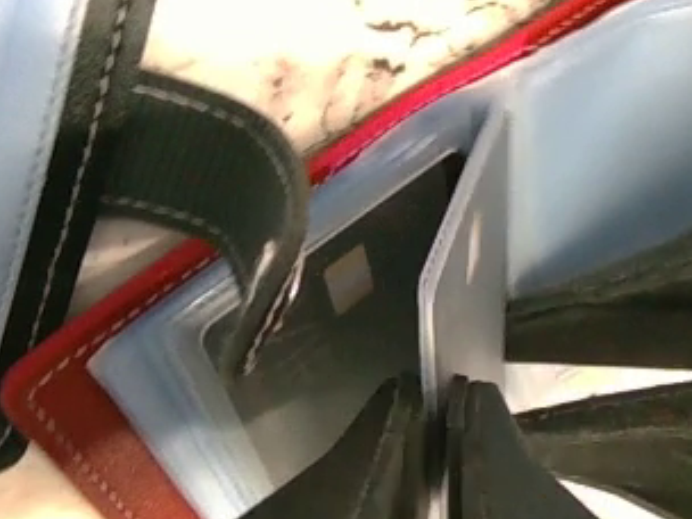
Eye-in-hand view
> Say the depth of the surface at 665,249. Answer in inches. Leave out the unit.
6.8
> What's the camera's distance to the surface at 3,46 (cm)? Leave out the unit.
10.2
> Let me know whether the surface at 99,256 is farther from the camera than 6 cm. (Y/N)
Y
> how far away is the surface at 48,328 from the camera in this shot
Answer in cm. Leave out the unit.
13.0
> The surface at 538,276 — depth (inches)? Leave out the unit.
7.4
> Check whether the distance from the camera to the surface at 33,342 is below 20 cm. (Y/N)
Y
